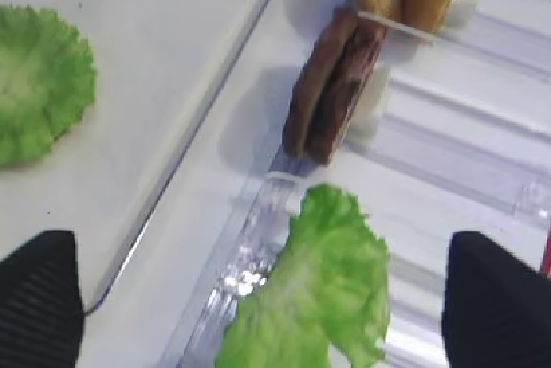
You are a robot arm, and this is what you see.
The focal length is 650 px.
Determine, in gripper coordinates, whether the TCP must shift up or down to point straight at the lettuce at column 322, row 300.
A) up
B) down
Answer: B
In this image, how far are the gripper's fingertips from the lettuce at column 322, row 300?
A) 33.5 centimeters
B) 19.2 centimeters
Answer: B
